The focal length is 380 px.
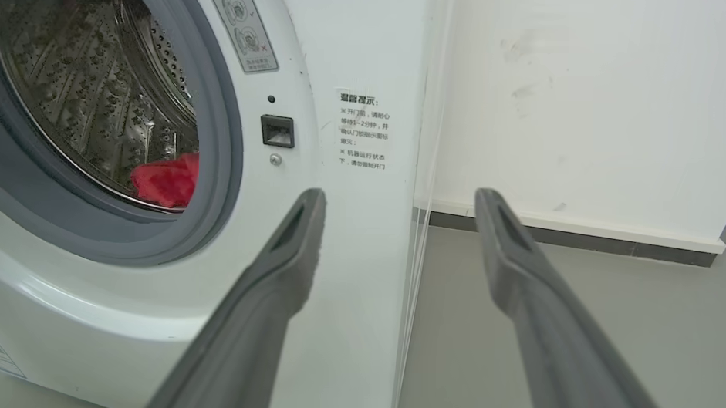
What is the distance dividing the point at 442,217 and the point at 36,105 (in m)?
0.794

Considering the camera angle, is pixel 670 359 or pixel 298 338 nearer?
pixel 298 338

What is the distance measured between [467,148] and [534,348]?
818mm

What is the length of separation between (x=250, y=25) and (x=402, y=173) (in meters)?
0.131

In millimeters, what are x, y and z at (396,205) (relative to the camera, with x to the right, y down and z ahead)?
(23, 1, 253)

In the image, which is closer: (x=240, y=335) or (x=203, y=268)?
(x=240, y=335)

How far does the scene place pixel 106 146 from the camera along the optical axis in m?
0.622

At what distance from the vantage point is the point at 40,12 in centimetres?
52.8

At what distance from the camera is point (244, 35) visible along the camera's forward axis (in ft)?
0.778

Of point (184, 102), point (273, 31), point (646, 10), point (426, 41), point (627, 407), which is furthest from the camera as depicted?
point (184, 102)

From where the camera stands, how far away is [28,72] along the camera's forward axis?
531mm

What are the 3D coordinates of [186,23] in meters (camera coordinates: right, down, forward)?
(-0.112, -0.115, 0.241)

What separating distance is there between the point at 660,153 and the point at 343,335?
767 millimetres

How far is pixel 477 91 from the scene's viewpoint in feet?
2.532

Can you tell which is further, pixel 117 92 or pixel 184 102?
pixel 184 102

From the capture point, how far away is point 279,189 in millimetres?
296

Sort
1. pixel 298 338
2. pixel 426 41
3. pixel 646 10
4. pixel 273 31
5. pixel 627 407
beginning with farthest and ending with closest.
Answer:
pixel 646 10 → pixel 298 338 → pixel 273 31 → pixel 426 41 → pixel 627 407

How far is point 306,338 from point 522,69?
0.650 m

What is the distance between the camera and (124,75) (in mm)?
686

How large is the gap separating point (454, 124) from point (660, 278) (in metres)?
0.587

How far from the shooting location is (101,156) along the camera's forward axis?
0.605m

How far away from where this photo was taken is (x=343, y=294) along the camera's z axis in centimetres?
31.2

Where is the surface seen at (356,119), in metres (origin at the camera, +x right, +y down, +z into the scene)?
(-0.004, -0.051, 0.227)
